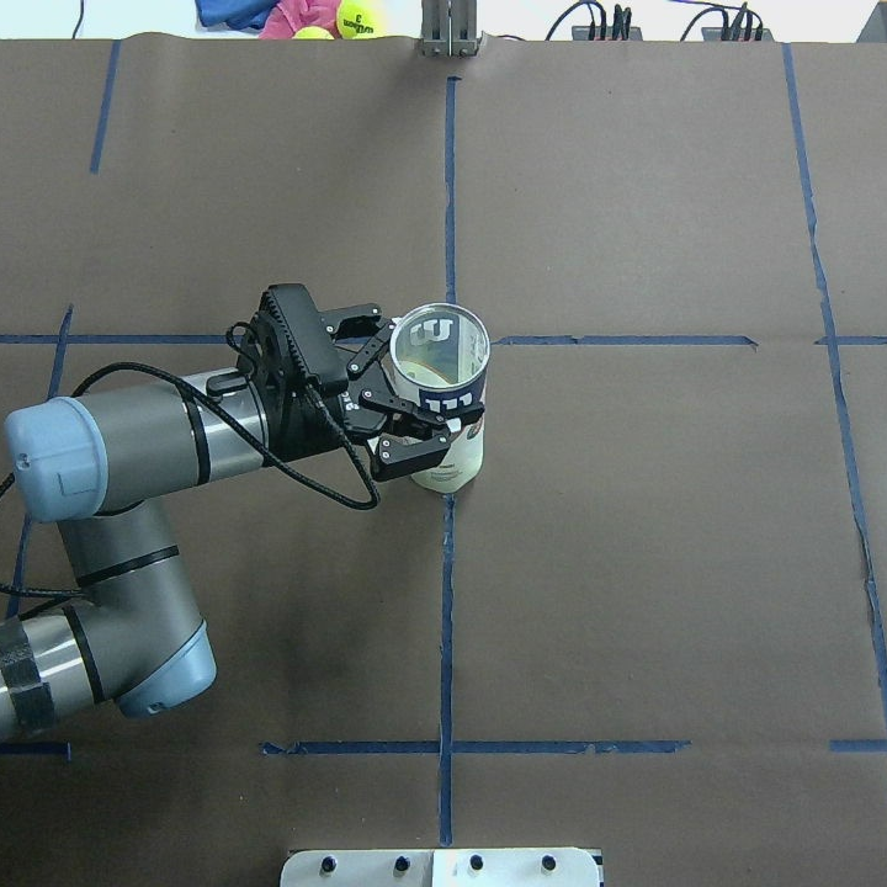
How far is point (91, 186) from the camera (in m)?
0.963
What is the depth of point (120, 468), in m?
0.538
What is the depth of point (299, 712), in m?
0.763
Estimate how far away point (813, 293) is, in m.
0.924
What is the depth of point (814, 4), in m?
1.206
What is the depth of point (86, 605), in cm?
62.1
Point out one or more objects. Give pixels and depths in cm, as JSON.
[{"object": "aluminium frame post", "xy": [449, 27], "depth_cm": 99.0}, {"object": "pink cloth", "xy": [287, 17], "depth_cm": 116.0}, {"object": "blue cloth", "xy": [248, 14], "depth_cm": 117.0}]
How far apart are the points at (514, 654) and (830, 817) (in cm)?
30.1
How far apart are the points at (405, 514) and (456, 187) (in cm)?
38.4
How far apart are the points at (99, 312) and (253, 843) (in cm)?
54.6
